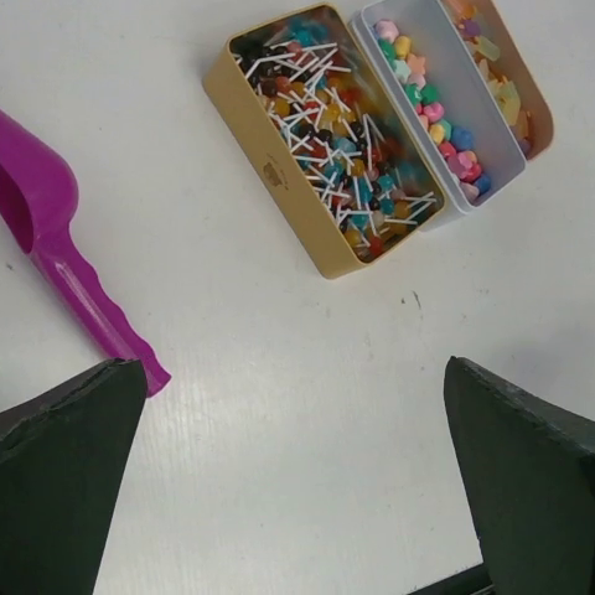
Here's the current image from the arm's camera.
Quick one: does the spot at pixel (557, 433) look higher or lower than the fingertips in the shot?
lower
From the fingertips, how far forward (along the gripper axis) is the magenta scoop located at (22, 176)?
about 15.5 cm
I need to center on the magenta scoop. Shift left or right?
left
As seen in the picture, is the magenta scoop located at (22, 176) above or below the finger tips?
above
